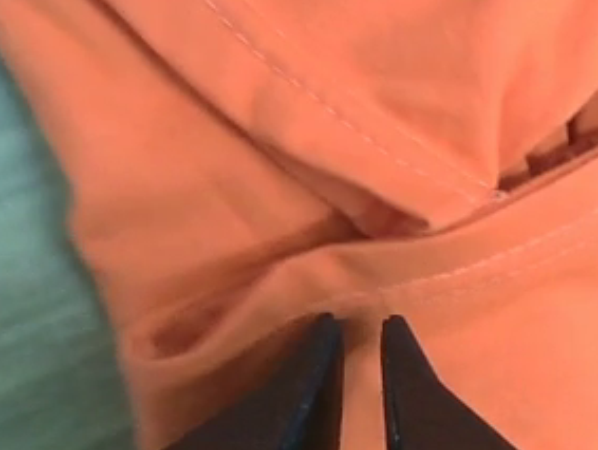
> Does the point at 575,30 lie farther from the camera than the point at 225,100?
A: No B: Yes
B
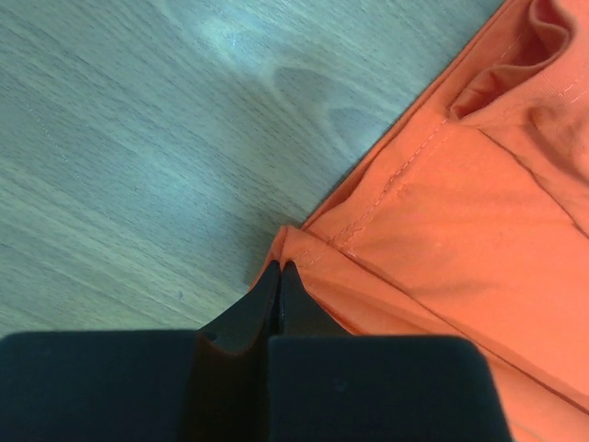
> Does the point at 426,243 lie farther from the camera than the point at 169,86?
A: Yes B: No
A
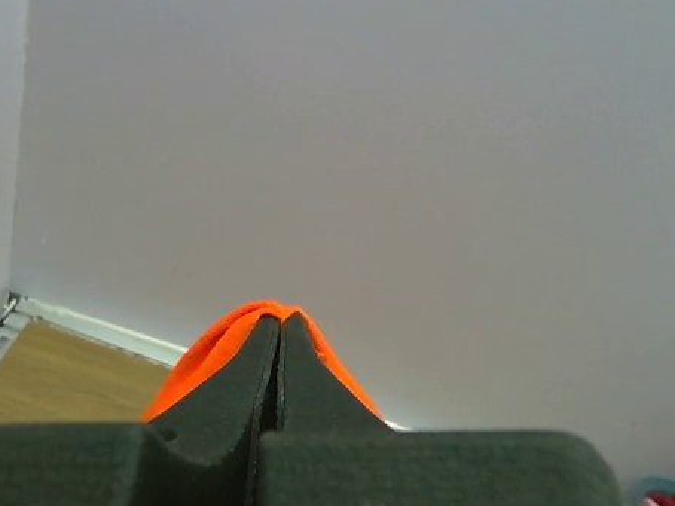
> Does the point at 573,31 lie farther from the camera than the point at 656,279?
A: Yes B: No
B
